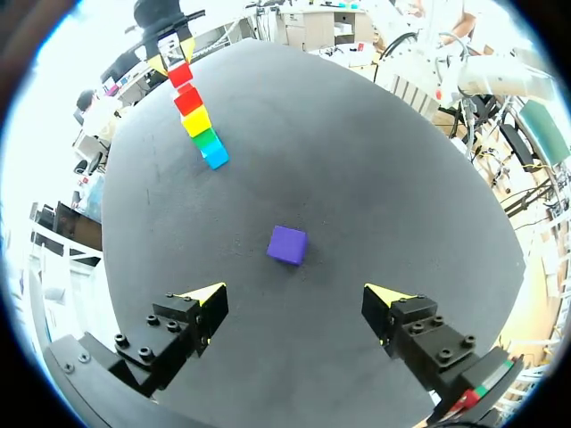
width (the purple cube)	0.034 m.
